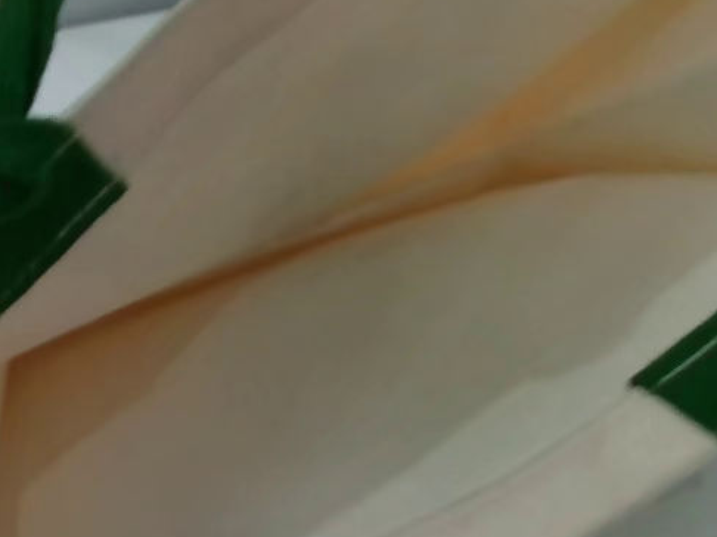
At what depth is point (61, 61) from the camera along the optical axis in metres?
0.62

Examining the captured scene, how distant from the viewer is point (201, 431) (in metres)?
0.27

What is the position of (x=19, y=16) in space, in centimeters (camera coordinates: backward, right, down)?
(-17.1, -6.4, -4.8)

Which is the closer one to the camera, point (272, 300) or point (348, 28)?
point (348, 28)

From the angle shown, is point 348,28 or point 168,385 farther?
point 168,385

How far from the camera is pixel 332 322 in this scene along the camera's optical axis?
0.965 ft

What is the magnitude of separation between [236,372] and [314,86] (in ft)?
0.32

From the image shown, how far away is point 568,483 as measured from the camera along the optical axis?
0.21m

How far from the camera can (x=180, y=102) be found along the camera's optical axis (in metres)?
0.20

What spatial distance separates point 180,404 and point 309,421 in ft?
0.15

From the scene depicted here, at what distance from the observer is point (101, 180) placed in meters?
0.18

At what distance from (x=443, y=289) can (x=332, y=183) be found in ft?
0.18

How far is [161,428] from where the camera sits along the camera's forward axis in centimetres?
27.1

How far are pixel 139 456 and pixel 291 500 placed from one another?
0.181 ft

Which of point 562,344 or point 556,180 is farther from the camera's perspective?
point 556,180

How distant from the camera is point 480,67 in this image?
28.4cm

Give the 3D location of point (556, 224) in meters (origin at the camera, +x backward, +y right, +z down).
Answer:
(-0.294, 0.065, -0.014)

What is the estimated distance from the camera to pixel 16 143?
0.531 feet

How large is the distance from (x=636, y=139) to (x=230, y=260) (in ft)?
0.47

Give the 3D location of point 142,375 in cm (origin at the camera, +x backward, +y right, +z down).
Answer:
(-29.2, -7.1, 3.5)

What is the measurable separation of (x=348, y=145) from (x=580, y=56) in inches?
3.36
